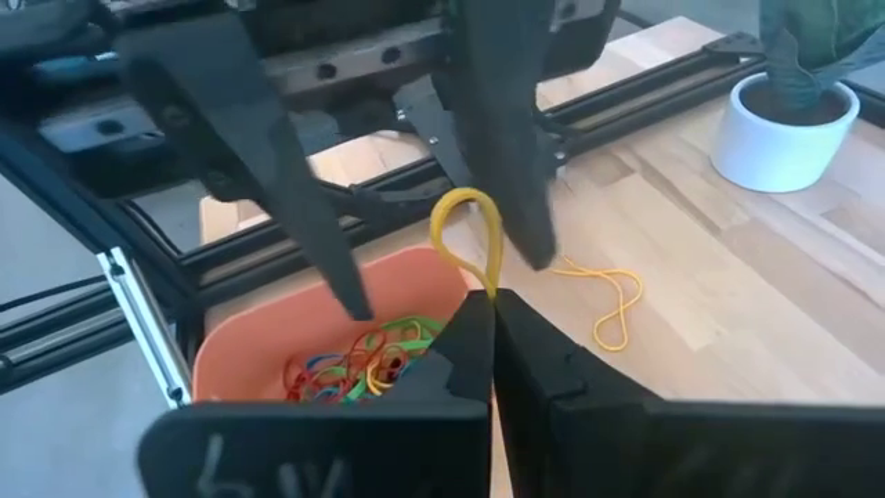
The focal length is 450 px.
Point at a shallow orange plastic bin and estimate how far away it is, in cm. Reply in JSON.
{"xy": [299, 327], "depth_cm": 36.0}
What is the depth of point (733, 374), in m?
0.328
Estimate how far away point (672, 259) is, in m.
0.403
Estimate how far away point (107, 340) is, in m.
0.431
